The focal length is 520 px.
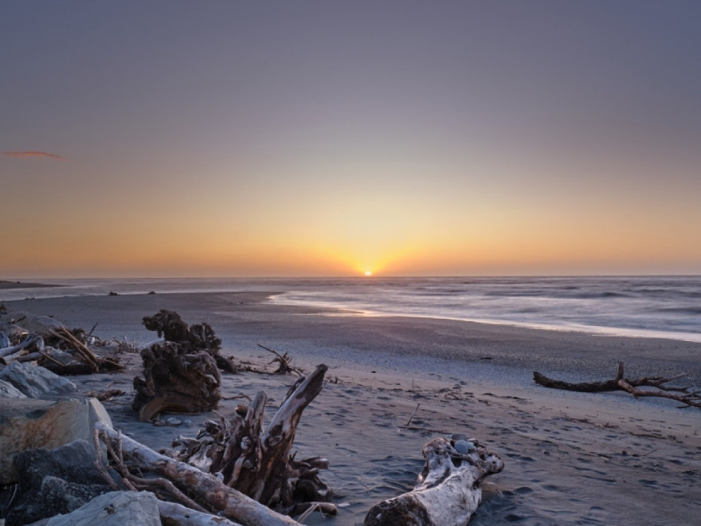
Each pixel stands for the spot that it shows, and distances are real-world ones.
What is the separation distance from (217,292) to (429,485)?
53621 mm

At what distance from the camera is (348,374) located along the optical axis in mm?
10255

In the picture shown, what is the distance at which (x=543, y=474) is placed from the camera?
4681mm

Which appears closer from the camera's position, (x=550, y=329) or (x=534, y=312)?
(x=550, y=329)

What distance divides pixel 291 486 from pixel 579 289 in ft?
190

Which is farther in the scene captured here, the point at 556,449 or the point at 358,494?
the point at 556,449

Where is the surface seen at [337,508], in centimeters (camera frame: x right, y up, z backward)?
(-9, -176, -375)

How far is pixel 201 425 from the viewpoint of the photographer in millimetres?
5763

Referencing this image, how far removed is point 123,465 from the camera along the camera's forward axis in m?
3.03

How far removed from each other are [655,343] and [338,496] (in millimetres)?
14322

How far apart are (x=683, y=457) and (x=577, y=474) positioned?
1619 millimetres

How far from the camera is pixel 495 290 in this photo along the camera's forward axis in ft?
197

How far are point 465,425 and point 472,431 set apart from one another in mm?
245

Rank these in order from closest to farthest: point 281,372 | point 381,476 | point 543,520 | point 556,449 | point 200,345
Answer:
point 543,520 < point 381,476 < point 556,449 < point 200,345 < point 281,372

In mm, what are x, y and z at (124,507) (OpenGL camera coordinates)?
(-957, -1038, -2253)

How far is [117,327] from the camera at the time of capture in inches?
747

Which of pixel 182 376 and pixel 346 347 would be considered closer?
pixel 182 376

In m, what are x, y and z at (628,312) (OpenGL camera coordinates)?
(14.35, -2.59, -26.63)

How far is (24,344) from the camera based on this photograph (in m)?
8.64

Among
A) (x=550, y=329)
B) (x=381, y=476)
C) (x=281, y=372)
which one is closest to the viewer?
(x=381, y=476)

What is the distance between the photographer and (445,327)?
1932cm

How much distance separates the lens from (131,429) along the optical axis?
5.36 metres

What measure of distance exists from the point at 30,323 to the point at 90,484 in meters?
10.8
